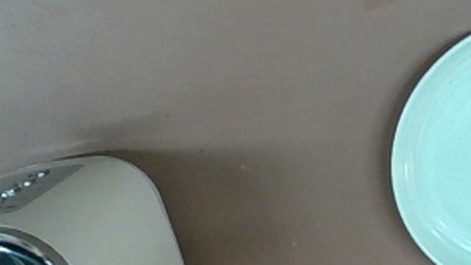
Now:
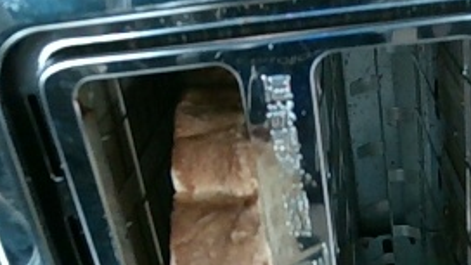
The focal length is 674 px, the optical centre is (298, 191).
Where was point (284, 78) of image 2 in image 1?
out of view
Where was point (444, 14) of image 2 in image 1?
out of view
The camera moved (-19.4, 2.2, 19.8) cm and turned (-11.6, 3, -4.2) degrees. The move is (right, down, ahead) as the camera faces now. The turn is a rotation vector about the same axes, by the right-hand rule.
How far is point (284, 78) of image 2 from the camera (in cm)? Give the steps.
Match in image 1: out of view, so can't triangulate
Depth by eye ≈ 14.1 cm
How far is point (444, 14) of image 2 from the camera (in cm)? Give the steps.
Match in image 1: out of view, so can't triangulate
Depth by eye ≈ 13.3 cm
